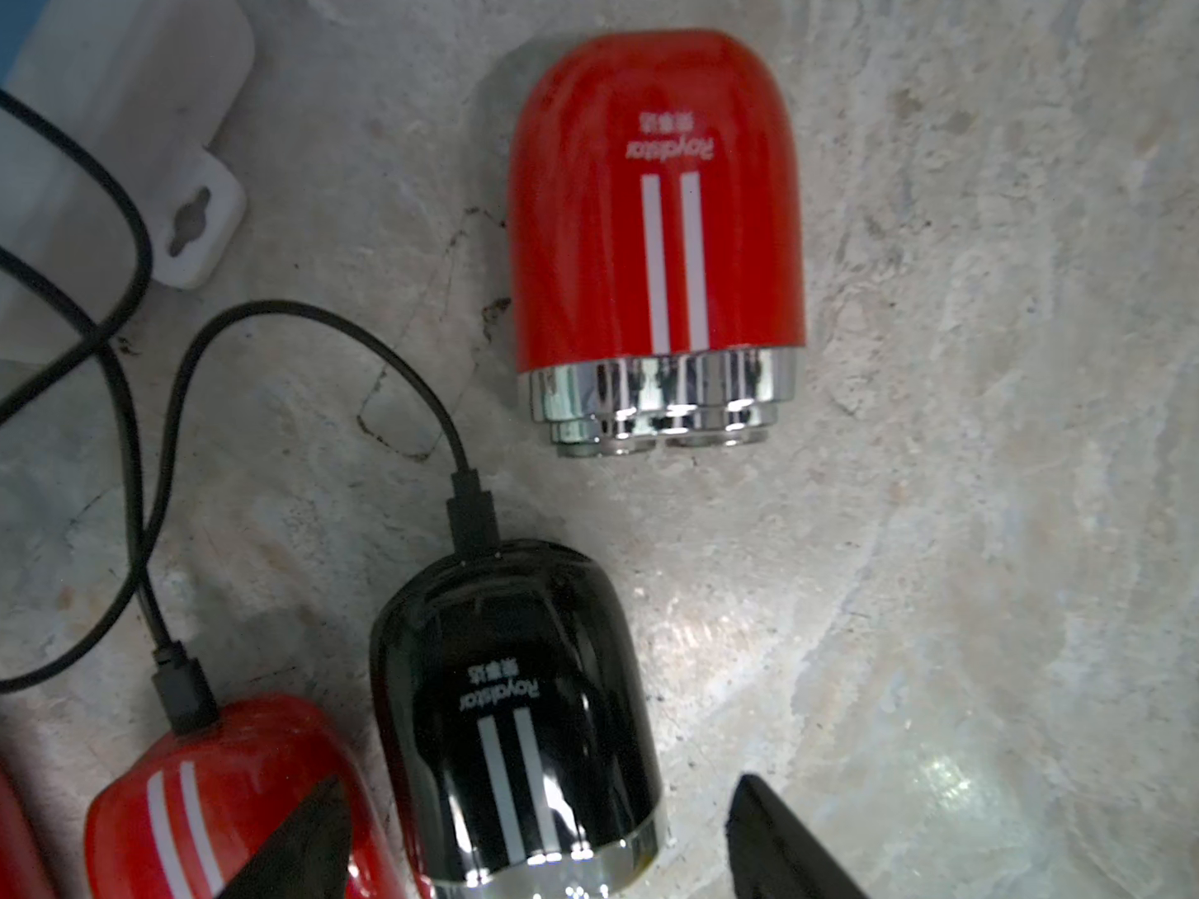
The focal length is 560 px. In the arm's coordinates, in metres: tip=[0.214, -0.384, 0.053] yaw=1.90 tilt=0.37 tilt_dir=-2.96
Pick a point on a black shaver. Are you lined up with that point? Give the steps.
Black shaver: at (507, 685)
Where the gripper would land: (537, 777)
Gap right in the picture: about -0.005 m
Gap up in the picture: about 0.013 m
Picture right, in the arm's axes = (cos(yaw), sin(yaw)) = (cos(1.90), sin(1.90)) = (-0.323, 0.946)
Picture up, in the arm's axes = (-sin(yaw), cos(yaw)) = (-0.946, -0.323)
Move = gap right * picture right + gap up * picture up = -0.005 * (-0.323, 0.946) + 0.013 * (-0.946, -0.323) = (-0.011, -0.009) m
Goal = tip + move = (0.214, -0.384) + (-0.011, -0.009) = (0.203, -0.393) m
Length of the move = sqrt((-0.011)^2 + (-0.009)^2) = 0.014 m
Lined up (within 0.02 m)? 0.014 < 0.02, so yes
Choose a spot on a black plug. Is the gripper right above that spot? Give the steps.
Black plug: at (177, 679)
Where the gripper would land: (537, 777)
Gap right in the picture: about -0.074 m
Gap up in the picture: about 0.009 m
Picture right, in the arm's axes = (cos(yaw), sin(yaw)) = (cos(1.90), sin(1.90)) = (-0.323, 0.946)
Picture up, in the arm's axes = (-sin(yaw), cos(yaw)) = (-0.946, -0.323)
Move = gap right * picture right + gap up * picture up = -0.074 * (-0.323, 0.946) + 0.009 * (-0.946, -0.323) = (0.015, -0.073) m
Goal = tip + move = (0.214, -0.384) + (0.015, -0.073) = (0.229, -0.457) m
Length of the move = sqrt(0.015^2 + (-0.073)^2) = 0.075 m
Lined up (within 0.02 m)? 0.075 >= 0.02, so no
